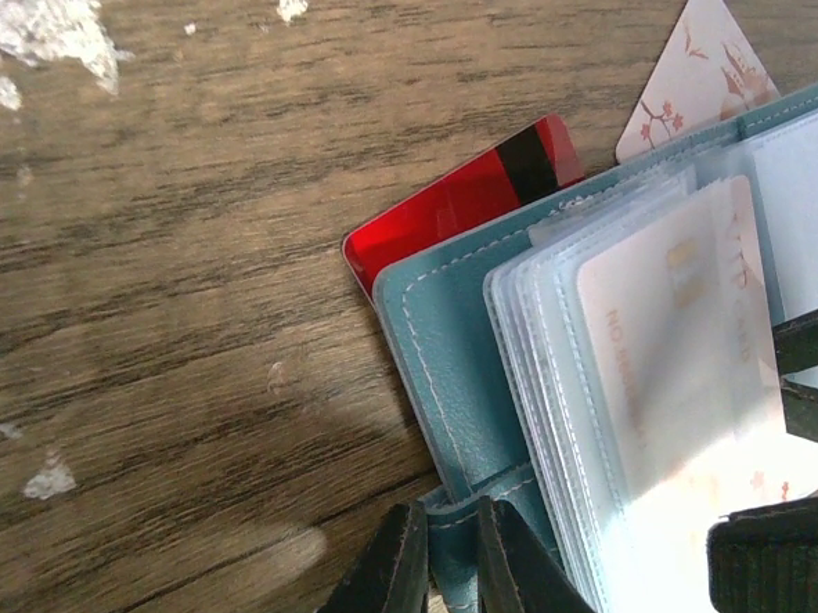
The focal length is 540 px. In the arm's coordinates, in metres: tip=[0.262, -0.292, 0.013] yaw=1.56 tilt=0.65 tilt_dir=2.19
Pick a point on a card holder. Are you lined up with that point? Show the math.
Card holder: pixel (438, 328)
Spot straight below the gripper: (451, 534)
Offset right in the image ≈ -0.004 m
Offset up in the image ≈ 0.037 m
Image right, in the arm's axes = (cos(yaw), sin(yaw)) = (cos(1.56), sin(1.56)) = (0.011, 1.000)
Image up, in the arm's axes = (-sin(yaw), cos(yaw)) = (-1.000, 0.011)
Move = offset right × image right + offset up × image up = -0.004 × (0.011, 1.000) + 0.037 × (-1.000, 0.011) = (-0.037, -0.004) m
New position = tip + move = (0.262, -0.292) + (-0.037, -0.004) = (0.225, -0.296) m
Distance to move = √((-0.037)² + (-0.004)²) = 0.037 m
Lined up (within 0.02 m)? 0.037 ≥ 0.02, so no
